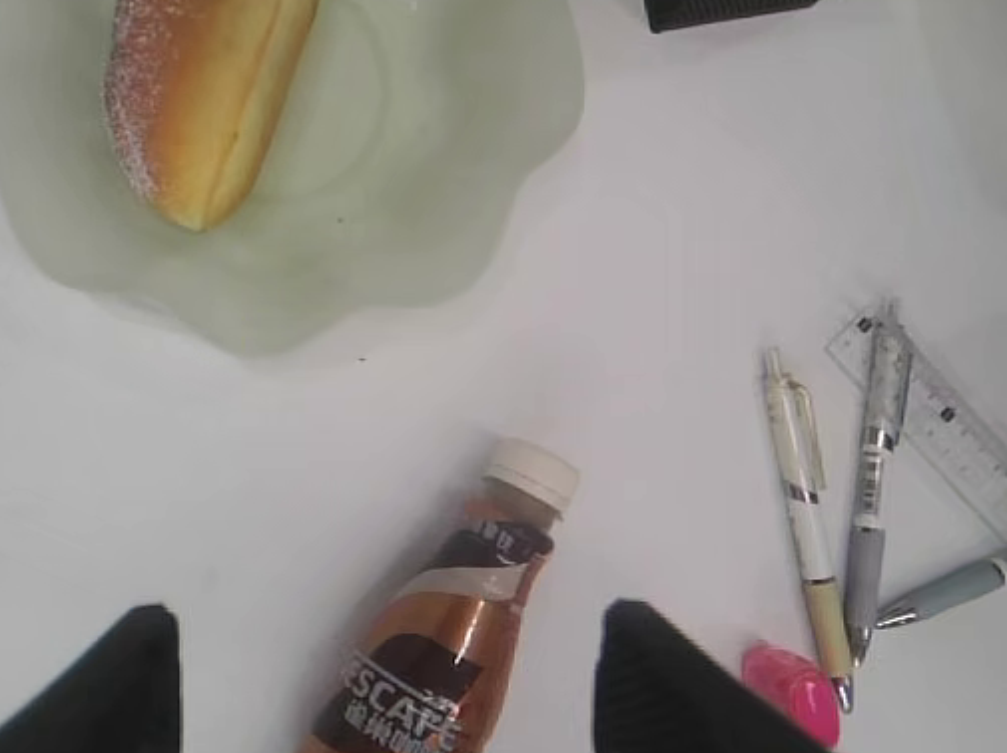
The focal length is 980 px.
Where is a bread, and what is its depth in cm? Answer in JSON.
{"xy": [206, 40], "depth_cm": 32.3}
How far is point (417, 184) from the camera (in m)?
0.38
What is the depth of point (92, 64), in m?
0.36
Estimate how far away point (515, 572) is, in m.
0.35
